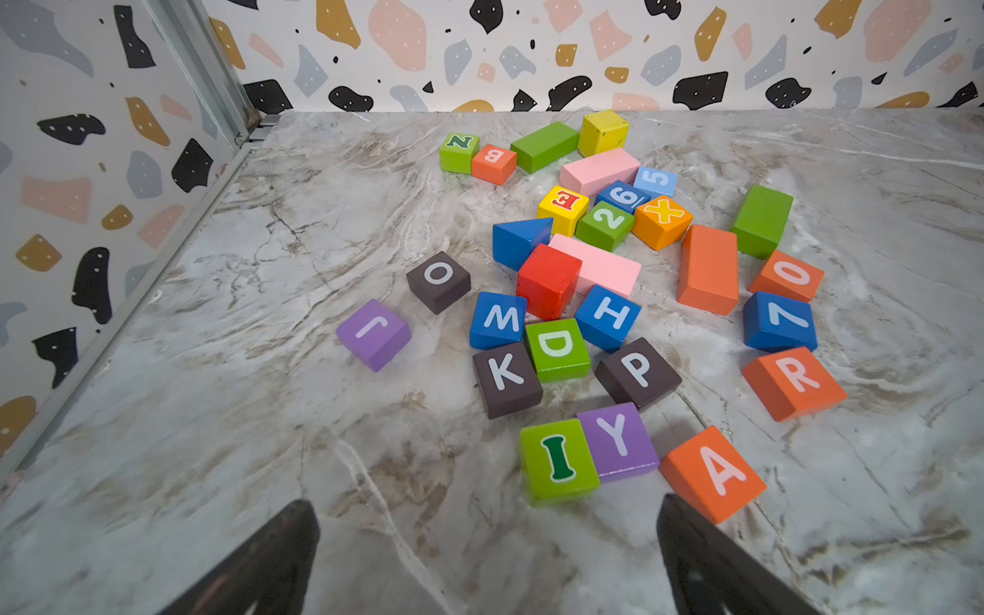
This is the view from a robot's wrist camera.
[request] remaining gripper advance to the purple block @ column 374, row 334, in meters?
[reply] 0.11 meters.
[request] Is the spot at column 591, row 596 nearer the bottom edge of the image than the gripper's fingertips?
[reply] Yes.
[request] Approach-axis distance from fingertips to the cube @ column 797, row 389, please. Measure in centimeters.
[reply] 7 centimeters forward.
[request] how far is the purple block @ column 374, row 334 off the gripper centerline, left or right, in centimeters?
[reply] 6 centimeters to the left.
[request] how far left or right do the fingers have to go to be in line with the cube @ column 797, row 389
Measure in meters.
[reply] Something like 0.15 meters to the right.
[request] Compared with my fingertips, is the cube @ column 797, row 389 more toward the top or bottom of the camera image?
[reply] The cube @ column 797, row 389 is nearer the top of the camera image than the fingertips.
